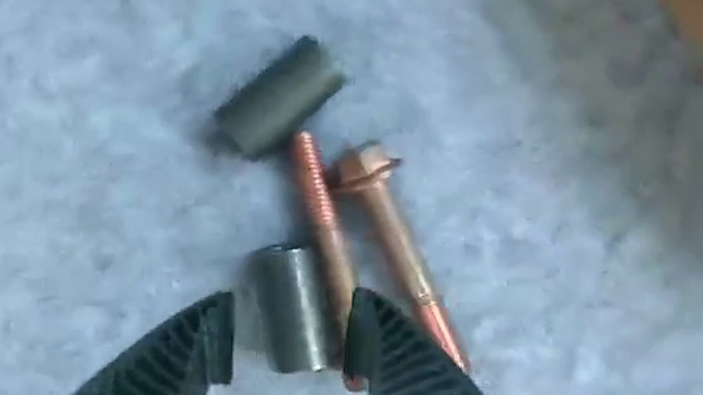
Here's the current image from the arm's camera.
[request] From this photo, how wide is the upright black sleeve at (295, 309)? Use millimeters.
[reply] 20 mm
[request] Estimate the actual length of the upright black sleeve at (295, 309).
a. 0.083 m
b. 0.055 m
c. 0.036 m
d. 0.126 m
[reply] c.
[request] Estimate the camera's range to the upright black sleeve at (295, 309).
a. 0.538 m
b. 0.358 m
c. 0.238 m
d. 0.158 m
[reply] d.
